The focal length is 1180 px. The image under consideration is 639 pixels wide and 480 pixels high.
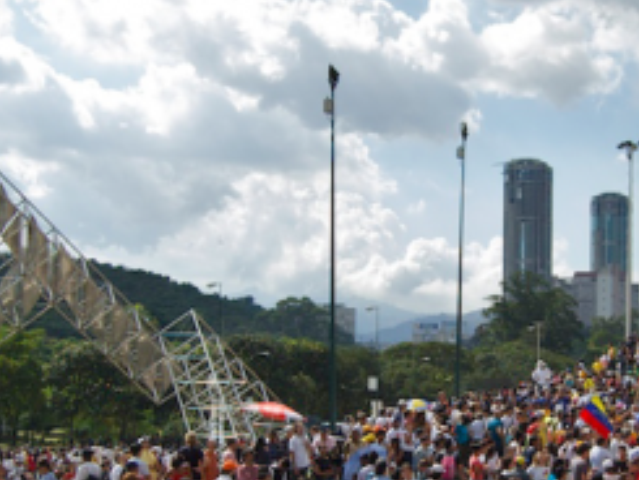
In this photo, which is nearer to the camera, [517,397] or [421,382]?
[517,397]

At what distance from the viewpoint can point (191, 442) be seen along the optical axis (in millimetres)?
22591

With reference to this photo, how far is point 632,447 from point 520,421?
241 inches

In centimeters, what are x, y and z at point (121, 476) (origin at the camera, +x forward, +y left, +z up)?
(1691, 278, -336)

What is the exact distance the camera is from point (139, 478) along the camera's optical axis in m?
16.5

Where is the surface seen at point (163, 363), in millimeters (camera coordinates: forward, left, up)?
(29179, 3771, -3051)

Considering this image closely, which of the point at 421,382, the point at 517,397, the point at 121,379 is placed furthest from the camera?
the point at 421,382

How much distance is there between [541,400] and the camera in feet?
101

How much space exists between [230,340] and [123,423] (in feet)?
29.7

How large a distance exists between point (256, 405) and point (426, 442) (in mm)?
8236

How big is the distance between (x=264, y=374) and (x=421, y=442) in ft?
172

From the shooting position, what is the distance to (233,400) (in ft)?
96.9

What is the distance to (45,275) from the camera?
25811 millimetres

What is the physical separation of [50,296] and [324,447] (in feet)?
26.2

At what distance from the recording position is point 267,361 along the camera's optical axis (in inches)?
2855

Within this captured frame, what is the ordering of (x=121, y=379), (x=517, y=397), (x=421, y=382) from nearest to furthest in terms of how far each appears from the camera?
(x=517, y=397), (x=121, y=379), (x=421, y=382)

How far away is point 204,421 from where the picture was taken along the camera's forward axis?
29.4m

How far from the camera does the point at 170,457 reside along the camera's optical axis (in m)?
21.1

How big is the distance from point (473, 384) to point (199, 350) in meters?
34.6

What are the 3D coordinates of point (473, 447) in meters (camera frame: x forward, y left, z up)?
(20.87, -2.77, -3.74)

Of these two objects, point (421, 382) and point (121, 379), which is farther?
point (421, 382)

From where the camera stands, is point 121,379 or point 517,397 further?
point 121,379

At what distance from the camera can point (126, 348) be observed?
28.3 meters
